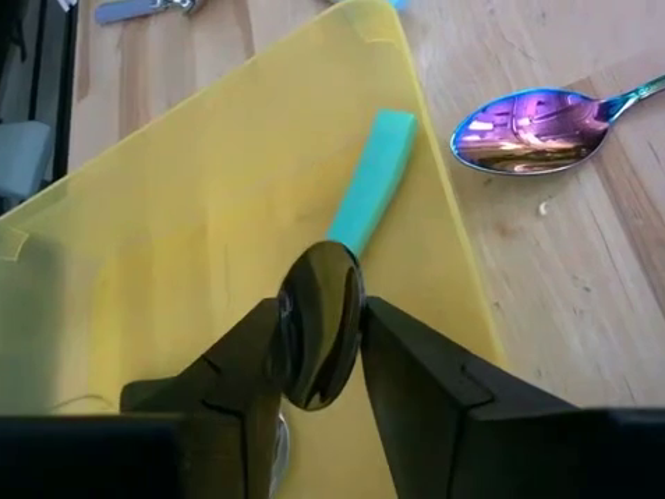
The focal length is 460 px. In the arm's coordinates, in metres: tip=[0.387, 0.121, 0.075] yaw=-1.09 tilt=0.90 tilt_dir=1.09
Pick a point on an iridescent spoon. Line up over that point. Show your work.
Iridescent spoon: pixel (537, 130)
Going straight down, the gripper lands at: (330, 323)
Offset right in the image ≈ 0.047 m
Offset up in the image ≈ 0.071 m
Image right, in the arm's axes = (cos(yaw), sin(yaw)) = (cos(-1.09), sin(-1.09)) = (0.462, -0.887)
Image up, in the arm's axes = (-sin(yaw), cos(yaw)) = (0.887, 0.462)
Move = offset right × image right + offset up × image up = 0.047 × (0.462, -0.887) + 0.071 × (0.887, 0.462) = (0.085, -0.009) m
Goal = tip + move = (0.387, 0.121) + (0.085, -0.009) = (0.472, 0.112) m
Distance to move = √(0.085² + (-0.009)²) = 0.085 m
Already lined up (within 0.02 m)? 0.085 ≥ 0.02, so no
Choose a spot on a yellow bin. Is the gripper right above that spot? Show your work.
Yellow bin: pixel (135, 259)
Going straight down, the gripper lands at: (330, 323)
Offset right in the image ≈ -0.180 m
Offset up in the image ≈ 0.068 m
Image right, in the arm's axes = (cos(yaw), sin(yaw)) = (cos(-1.09), sin(-1.09)) = (0.462, -0.887)
Image up, in the arm's axes = (-sin(yaw), cos(yaw)) = (0.887, 0.462)
Move = offset right × image right + offset up × image up = -0.180 × (0.462, -0.887) + 0.068 × (0.887, 0.462) = (-0.023, 0.191) m
Goal = tip + move = (0.387, 0.121) + (-0.023, 0.191) = (0.364, 0.312) m
Distance to move = √((-0.023)² + 0.191²) = 0.192 m
Lined up (within 0.02 m)? 0.192 ≥ 0.02, so no
